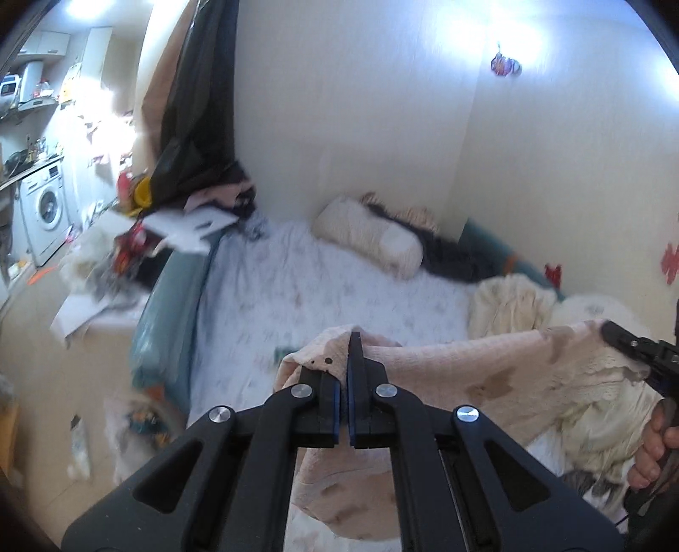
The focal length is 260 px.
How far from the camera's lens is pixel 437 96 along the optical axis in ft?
4.19

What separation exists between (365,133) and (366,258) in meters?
0.73

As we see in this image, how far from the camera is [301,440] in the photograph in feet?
0.21

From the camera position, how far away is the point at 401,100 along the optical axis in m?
1.26

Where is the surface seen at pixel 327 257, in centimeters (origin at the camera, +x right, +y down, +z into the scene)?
(-5.5, -6.7, 117.9)

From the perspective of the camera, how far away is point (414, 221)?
1521 millimetres

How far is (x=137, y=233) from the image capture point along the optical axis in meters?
0.62

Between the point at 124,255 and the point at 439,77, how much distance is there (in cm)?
181.3

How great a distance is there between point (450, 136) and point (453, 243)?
0.74 m

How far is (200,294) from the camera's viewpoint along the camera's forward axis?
26.43 inches

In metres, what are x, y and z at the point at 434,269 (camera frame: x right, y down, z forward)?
(0.469, -0.013, 1.240)

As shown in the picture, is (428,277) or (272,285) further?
(428,277)

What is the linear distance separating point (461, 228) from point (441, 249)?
0.41 m

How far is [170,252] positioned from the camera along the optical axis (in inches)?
24.62

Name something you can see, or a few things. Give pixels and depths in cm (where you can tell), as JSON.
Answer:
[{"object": "dark curtain", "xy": [200, 106], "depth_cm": 68.0}, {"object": "white front-loading washing machine", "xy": [45, 212]}, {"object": "cream fluffy pillow", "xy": [369, 238], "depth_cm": 124.7}, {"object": "crumpled cream blanket", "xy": [509, 306], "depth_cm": 73.9}]

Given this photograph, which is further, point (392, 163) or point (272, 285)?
point (392, 163)

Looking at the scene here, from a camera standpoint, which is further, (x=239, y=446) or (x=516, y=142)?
(x=516, y=142)

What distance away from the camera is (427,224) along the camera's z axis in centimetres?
153.6
